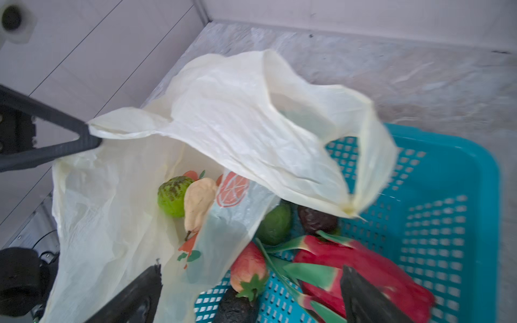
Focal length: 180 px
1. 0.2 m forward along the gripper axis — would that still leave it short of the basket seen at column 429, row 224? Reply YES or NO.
NO
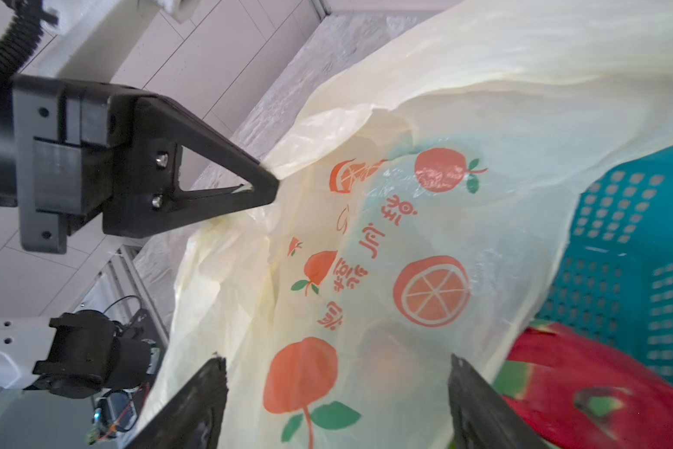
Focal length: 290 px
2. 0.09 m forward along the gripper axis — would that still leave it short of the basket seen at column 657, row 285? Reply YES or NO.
YES
